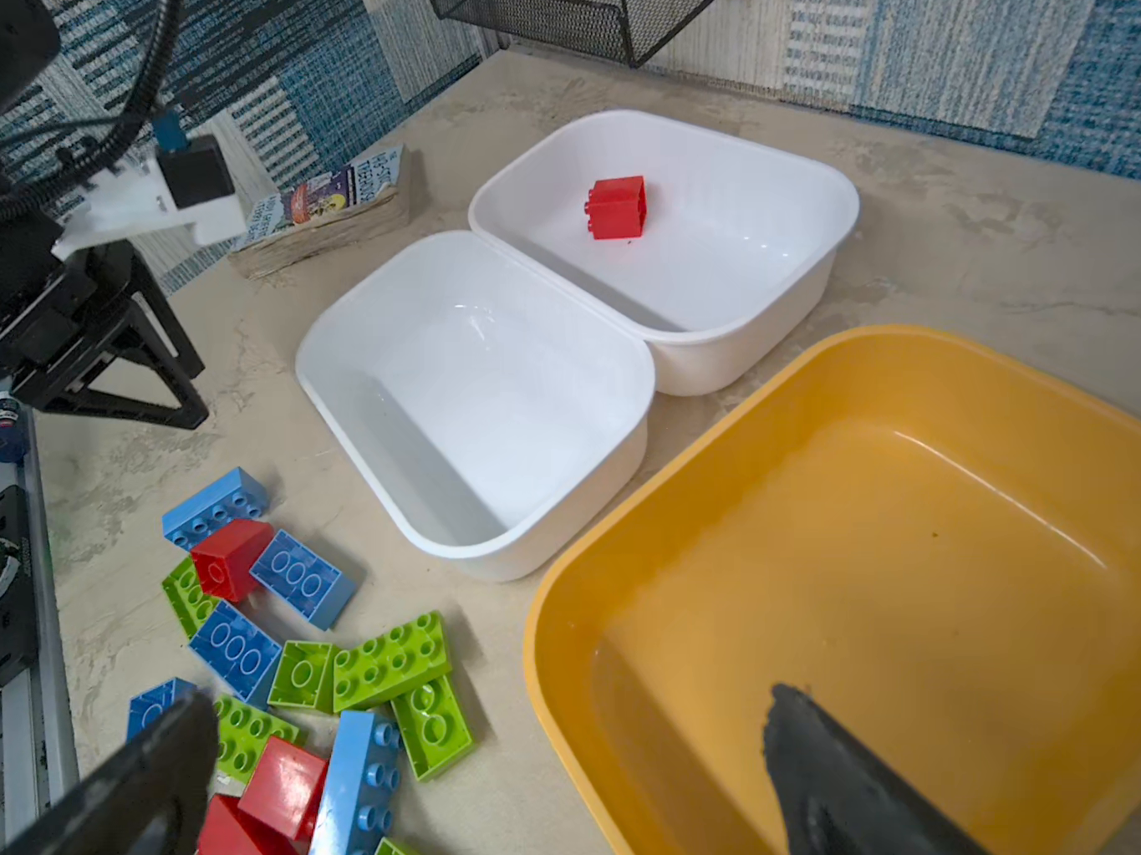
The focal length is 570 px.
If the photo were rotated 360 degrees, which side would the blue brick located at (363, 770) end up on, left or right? Left.
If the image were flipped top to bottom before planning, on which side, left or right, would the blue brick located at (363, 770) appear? Left.
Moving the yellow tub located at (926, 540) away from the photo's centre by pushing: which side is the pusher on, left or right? Left.
